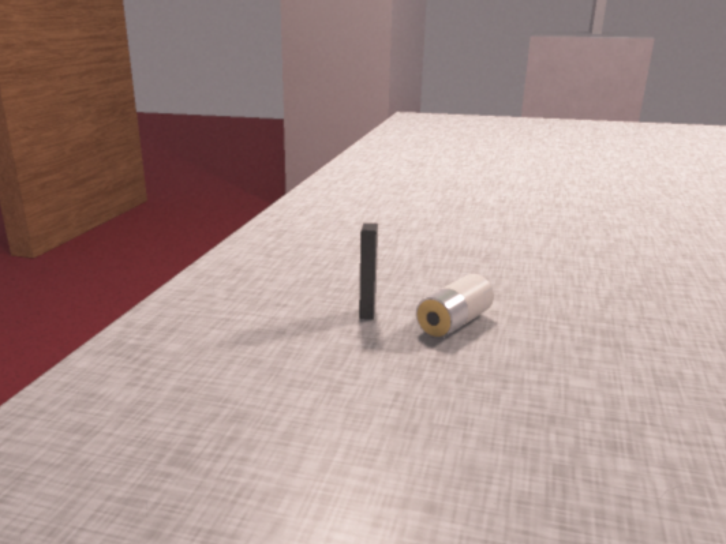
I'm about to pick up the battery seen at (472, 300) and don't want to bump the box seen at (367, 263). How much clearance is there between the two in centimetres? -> 2.9 centimetres.
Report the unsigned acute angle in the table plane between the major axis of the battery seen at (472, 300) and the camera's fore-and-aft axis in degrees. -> 37 deg.
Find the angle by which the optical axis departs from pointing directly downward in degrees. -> 69 deg.
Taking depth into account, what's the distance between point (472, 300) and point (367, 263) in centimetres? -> 6.7 centimetres.
